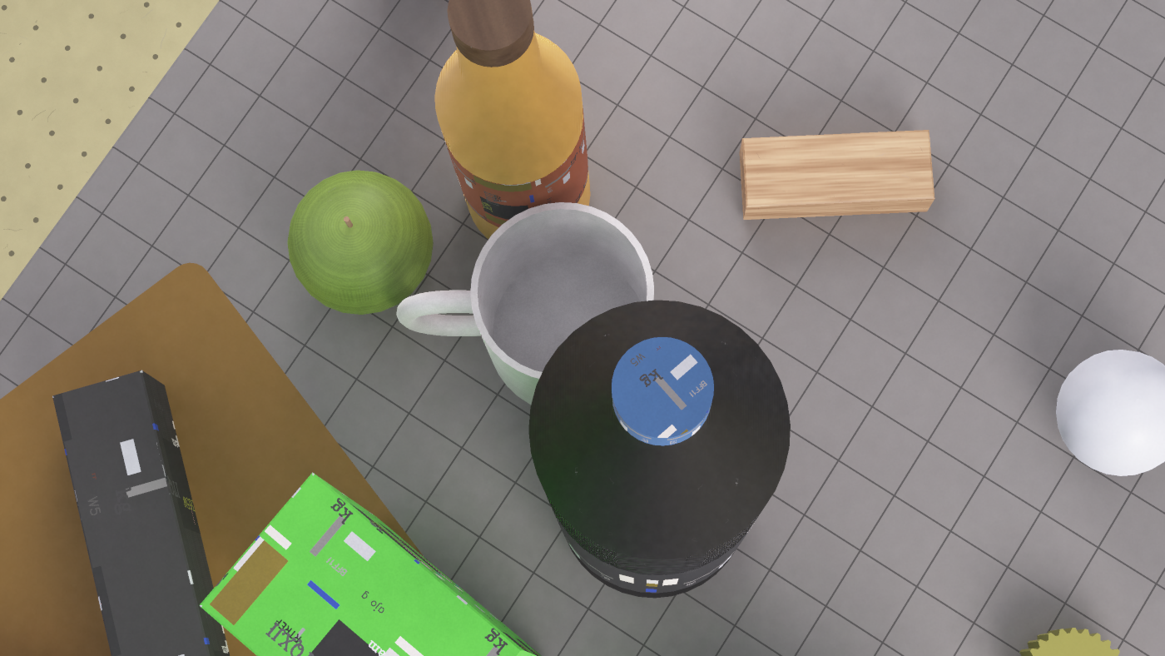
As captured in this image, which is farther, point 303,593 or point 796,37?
point 796,37

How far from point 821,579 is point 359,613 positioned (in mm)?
251

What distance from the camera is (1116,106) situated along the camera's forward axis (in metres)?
0.85

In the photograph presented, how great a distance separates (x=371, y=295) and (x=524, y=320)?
0.258 feet

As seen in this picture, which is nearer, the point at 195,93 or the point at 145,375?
the point at 145,375

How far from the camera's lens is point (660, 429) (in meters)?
0.51

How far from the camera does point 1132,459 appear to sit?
77.0 centimetres

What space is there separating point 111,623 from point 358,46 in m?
0.30

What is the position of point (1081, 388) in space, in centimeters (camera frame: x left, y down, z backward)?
(-22.1, 2.7, -77.7)

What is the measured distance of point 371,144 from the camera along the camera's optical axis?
0.86 metres

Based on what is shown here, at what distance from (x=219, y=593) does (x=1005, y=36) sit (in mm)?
468

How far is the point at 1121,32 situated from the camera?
85.8 centimetres

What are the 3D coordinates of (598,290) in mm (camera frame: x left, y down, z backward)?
(-8, -18, -835)

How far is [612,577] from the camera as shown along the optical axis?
0.73m

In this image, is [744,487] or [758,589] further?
[758,589]

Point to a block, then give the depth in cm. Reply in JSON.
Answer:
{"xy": [836, 175], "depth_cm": 82.3}

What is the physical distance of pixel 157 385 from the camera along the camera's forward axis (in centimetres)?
82.0

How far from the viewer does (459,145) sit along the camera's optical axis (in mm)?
707

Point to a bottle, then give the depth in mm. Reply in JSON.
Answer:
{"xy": [510, 113], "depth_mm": 679}
